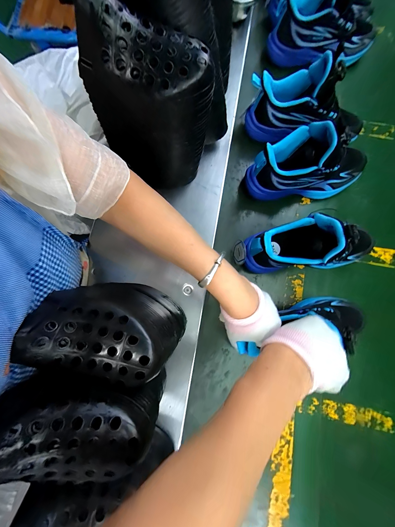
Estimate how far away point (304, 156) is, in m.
0.336
